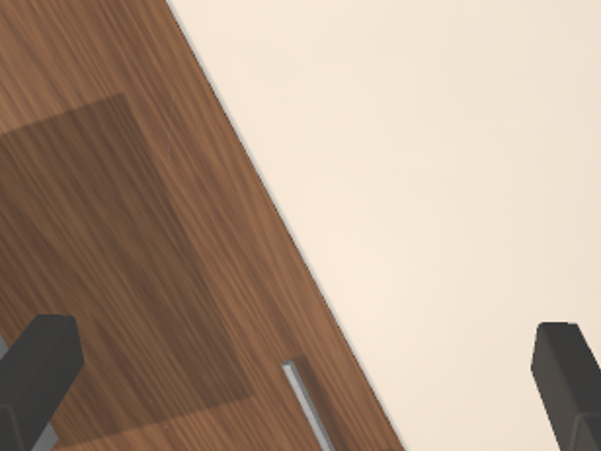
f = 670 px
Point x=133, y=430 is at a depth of 28.8 cm.
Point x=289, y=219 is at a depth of 25.3 cm.
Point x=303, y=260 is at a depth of 25.7 cm.
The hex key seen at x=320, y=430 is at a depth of 27.4 cm.
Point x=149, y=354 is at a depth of 27.6 cm.
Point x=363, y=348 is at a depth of 26.6 cm.
